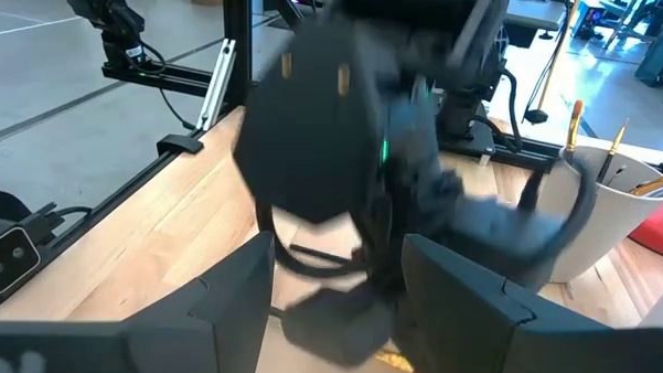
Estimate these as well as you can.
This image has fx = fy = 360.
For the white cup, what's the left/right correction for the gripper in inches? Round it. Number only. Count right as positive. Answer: 10
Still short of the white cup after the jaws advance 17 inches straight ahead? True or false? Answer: false
